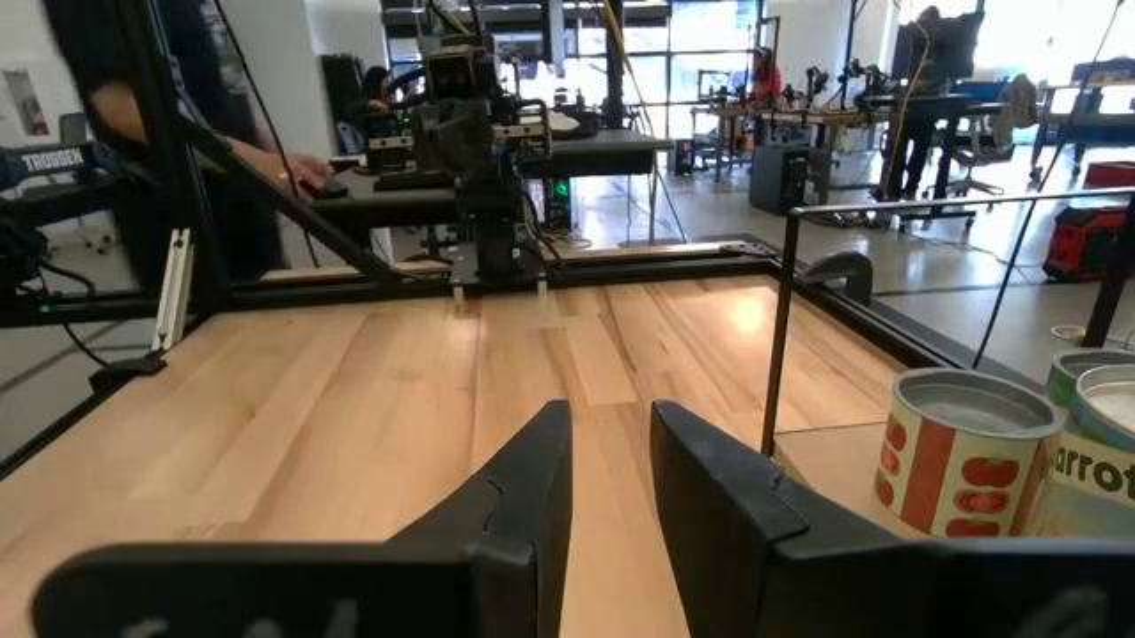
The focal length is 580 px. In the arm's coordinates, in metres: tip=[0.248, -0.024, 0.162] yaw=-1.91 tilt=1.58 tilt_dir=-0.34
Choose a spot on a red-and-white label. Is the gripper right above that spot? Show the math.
Red-and-white label: at (958, 465)
Spot straight below the gripper: below the image
Offset right in the image ≈ 0.160 m
Offset up in the image ≈ 0.117 m
Image right, in the arm's axes = (cos(yaw), sin(yaw)) = (cos(-1.91), sin(-1.91)) = (-0.333, -0.943)
Image up, in the arm's axes = (-sin(yaw), cos(yaw)) = (0.943, -0.333)
Move = offset right × image right + offset up × image up = 0.160 × (-0.333, -0.943) + 0.117 × (0.943, -0.333) = (0.057, -0.190) m
Goal = tip + move = (0.248, -0.024) + (0.057, -0.190) = (0.305, -0.214) m
Distance to move = √(0.057² + (-0.190)²) = 0.198 m
Lined up (within 0.02 m)? 0.198 ≥ 0.02, so no
